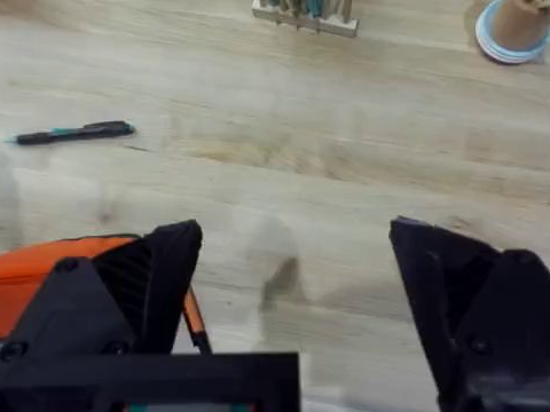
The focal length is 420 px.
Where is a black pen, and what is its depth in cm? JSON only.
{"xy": [108, 129], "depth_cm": 47.1}
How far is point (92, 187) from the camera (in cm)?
46.4
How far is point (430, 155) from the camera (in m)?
0.463
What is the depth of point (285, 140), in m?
0.472
